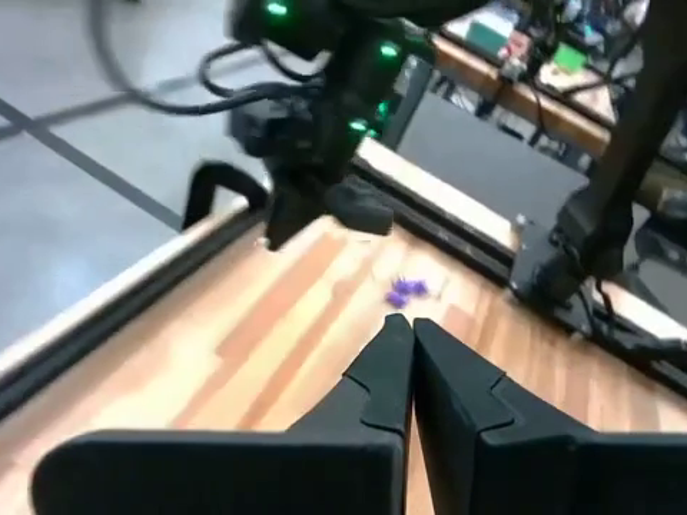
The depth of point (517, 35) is 171 centimetres.
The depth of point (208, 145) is 217 centimetres.
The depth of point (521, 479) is 5 centimetres.
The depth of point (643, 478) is 3 centimetres.
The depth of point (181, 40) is 283 centimetres.
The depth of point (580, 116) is 146 centimetres.
